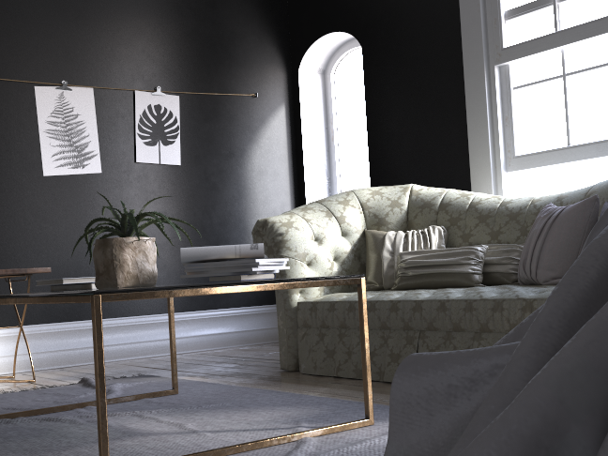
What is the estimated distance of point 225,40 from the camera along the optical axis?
712 centimetres

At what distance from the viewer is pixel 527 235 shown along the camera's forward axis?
4528 millimetres

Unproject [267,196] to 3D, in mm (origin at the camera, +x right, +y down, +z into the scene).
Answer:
(-318, -274, 7277)

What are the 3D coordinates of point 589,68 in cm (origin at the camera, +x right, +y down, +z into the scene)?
(175, -97, 523)

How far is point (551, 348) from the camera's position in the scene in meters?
0.60

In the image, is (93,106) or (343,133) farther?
(343,133)

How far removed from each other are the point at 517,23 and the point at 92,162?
10.5ft

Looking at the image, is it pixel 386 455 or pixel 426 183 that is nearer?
pixel 386 455

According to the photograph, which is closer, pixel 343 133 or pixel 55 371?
pixel 55 371

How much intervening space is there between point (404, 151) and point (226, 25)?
1.95m

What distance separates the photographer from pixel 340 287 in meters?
5.17

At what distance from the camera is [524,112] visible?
5.60 meters

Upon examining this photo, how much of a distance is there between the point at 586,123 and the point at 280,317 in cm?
224

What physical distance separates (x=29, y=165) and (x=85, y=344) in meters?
1.37

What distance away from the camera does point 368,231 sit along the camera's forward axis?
17.5 feet

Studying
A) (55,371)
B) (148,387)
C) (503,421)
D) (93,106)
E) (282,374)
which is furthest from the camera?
(93,106)

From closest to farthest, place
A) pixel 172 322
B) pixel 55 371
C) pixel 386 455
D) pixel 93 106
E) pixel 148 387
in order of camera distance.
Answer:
pixel 386 455
pixel 172 322
pixel 148 387
pixel 55 371
pixel 93 106

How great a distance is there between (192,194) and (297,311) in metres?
2.22

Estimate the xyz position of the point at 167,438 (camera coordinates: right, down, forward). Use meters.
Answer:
(-0.50, 0.77, 3.00)

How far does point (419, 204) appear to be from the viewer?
17.7ft

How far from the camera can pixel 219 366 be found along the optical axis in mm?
5481

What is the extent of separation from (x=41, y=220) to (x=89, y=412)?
8.56 ft

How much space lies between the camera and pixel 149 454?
2.74m
